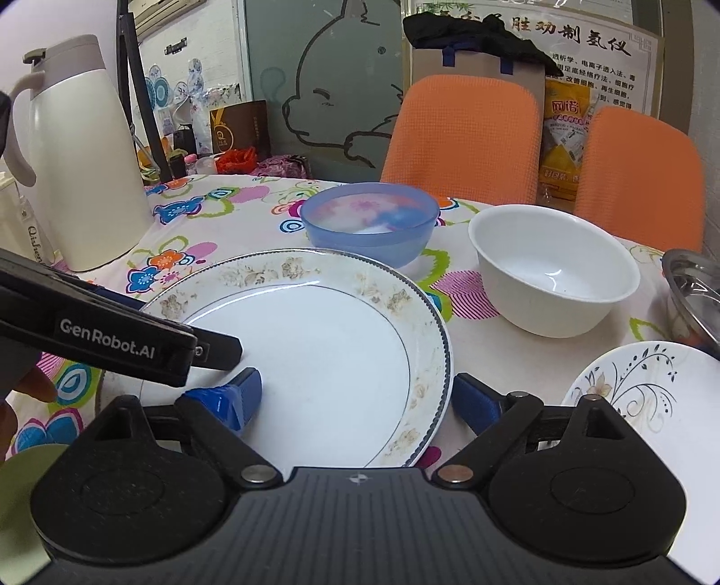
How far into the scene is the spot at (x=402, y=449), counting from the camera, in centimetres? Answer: 10.7 centimetres
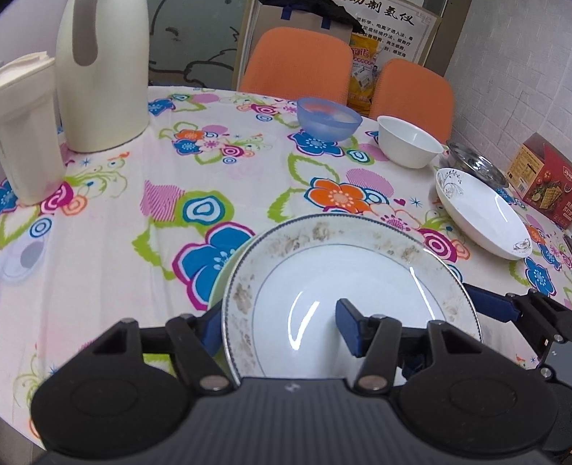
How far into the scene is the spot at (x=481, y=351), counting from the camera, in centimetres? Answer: 6.1 centimetres
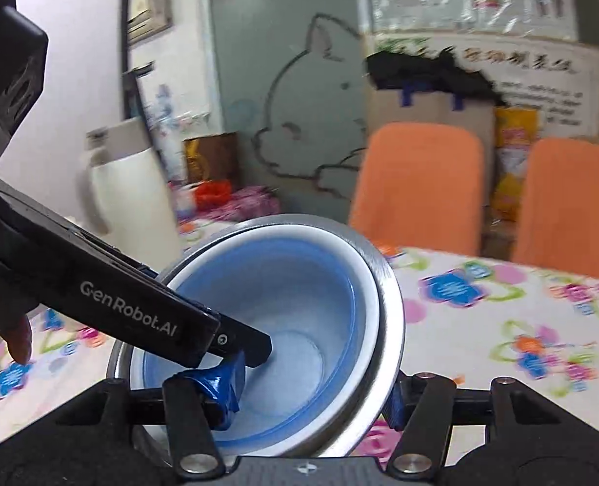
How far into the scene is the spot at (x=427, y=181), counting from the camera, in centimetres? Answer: 89.4 centimetres
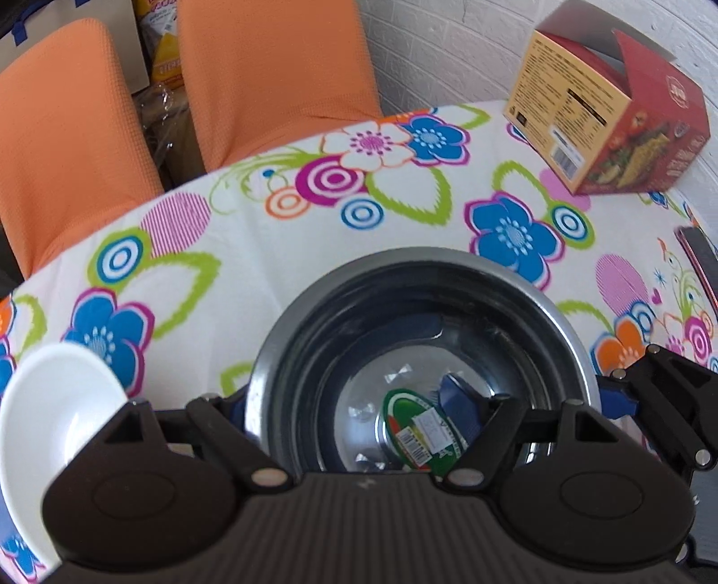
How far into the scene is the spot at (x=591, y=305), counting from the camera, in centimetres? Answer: 19.1 centimetres
